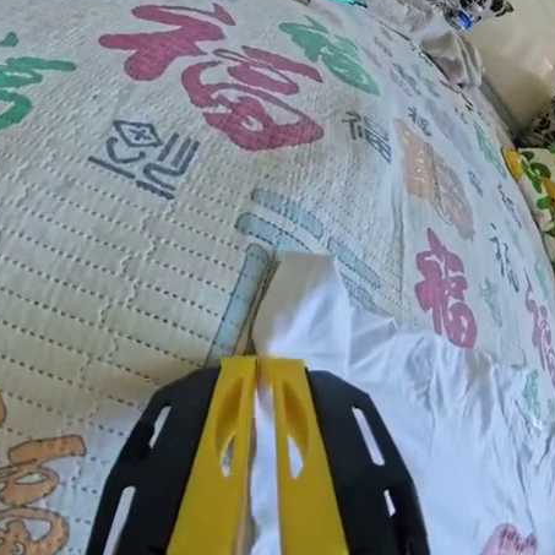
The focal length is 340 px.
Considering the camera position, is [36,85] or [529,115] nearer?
[36,85]

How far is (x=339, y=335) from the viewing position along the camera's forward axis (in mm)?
225

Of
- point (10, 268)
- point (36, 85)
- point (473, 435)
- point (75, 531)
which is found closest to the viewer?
point (75, 531)

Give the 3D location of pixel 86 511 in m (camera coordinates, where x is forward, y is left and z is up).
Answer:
(0.117, 0.089, -0.103)

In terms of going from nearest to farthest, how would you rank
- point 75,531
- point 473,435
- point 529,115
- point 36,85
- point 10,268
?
point 75,531 < point 10,268 < point 36,85 < point 473,435 < point 529,115

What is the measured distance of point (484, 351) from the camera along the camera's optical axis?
0.398 m

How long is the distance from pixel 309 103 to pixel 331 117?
29 mm

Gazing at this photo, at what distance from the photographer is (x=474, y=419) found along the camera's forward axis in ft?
1.080

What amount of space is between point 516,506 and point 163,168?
0.564 meters

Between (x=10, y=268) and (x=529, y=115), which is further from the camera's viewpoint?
(x=529, y=115)

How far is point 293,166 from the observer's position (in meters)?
0.293

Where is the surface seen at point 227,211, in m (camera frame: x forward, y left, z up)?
(0.231, 0.033, 0.045)

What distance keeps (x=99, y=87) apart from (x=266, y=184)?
0.152m

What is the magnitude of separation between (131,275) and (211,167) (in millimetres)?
108

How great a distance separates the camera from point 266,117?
1.030ft

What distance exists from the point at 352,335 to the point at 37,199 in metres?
0.233

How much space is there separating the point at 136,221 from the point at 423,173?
42.7cm

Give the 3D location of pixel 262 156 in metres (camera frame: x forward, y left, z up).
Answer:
(0.281, 0.011, 0.101)

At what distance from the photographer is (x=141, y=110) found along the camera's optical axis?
24.0 centimetres

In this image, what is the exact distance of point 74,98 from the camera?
8.33 inches

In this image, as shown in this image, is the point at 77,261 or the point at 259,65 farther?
the point at 259,65

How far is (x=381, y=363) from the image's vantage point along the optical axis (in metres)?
0.270

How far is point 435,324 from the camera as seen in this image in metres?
0.343
